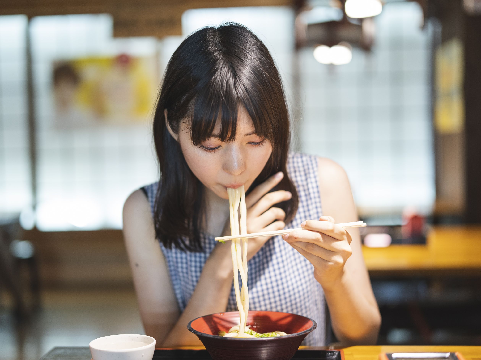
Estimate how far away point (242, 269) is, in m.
1.155
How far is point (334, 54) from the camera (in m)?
3.523
